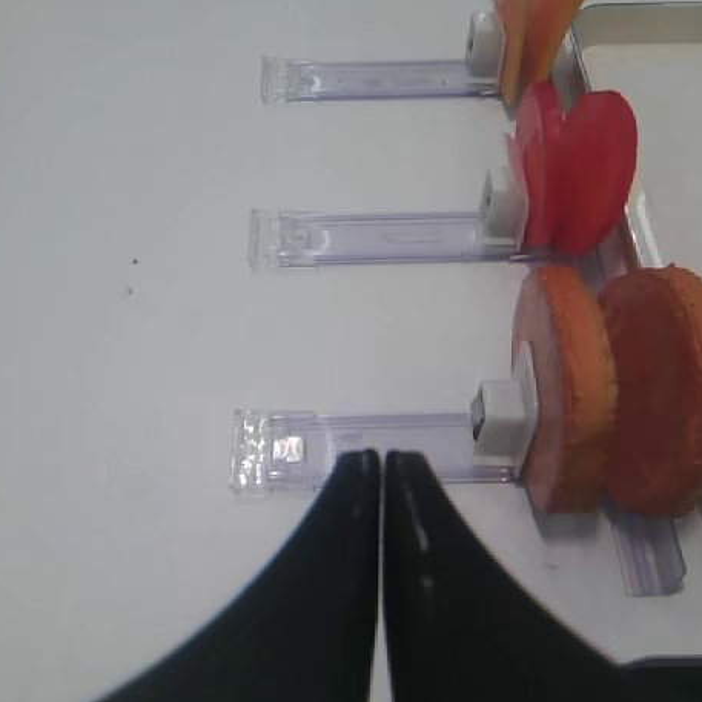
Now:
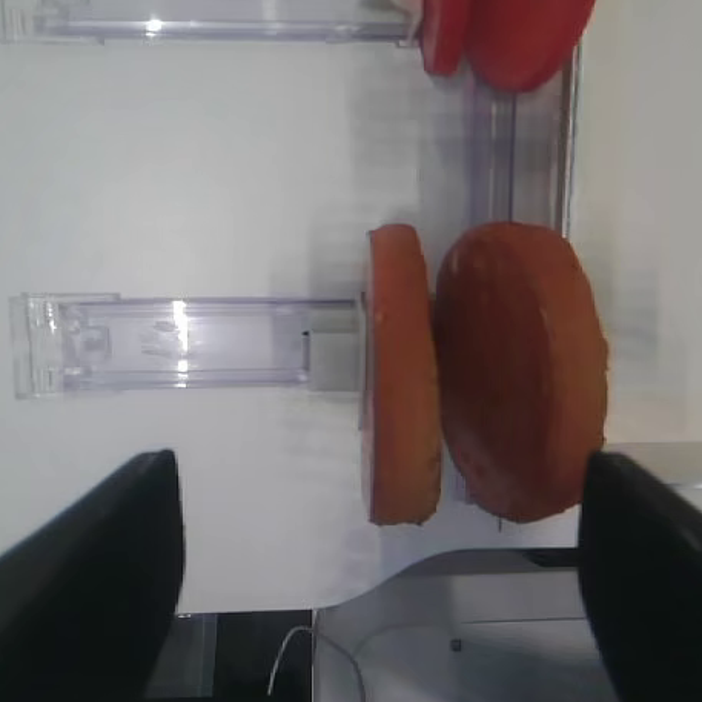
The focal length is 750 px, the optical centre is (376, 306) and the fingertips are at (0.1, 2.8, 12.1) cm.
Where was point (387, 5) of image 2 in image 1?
[500, 235]
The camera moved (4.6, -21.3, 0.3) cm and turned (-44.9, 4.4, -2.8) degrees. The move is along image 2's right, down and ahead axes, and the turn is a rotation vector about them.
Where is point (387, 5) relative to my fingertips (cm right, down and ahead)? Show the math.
Match in image 1: (500, 235)
Lens distortion: small
Corrected for the turn = (500, 235) rotated by (44.9, -4.4, 2.8) degrees = (514, -579)
Shift in y = -579 − 5 = -584 px
Pixels from centre = -579 − 306 = -885 px
Depth = (focal length × move down − pixels from centre × move ahead) ÷ shift = (750 × (-21.3) − (-885) × 0.3) ÷ (-584) = (-15975 − (-265.5)) ÷ (-584) = -15709.5 ÷ (-584) = 26.9 cm
Right of the camera = (x − centre x) × depth ÷ focal length = (387 − 376) × 26.9 ÷ 750 = 0.4 cm
Down from the camera = (y − centre y) × depth ÷ focal length = (5 − 306) × 26.9 ÷ 750 = -10.8 cm
From the fingertips = (right, down, depth) − fingertips = (0.4, -10.8, 26.9) − (0.1, 2.8, 12.1) = (0.3, -13.6, 14.8) cm
Between the fingers? no
